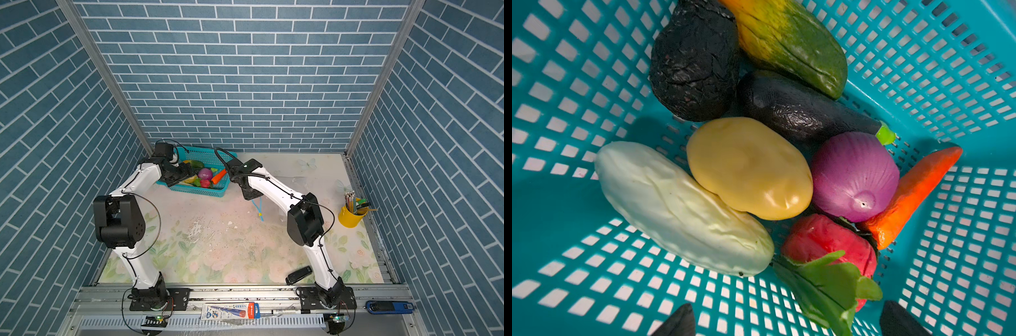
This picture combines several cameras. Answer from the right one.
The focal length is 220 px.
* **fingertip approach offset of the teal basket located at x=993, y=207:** 11.3 centimetres
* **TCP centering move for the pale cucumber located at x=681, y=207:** left 6.6 centimetres / up 1.1 centimetres
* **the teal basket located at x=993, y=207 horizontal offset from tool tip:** right 19.6 centimetres
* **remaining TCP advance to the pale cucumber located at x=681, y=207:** 6.0 centimetres
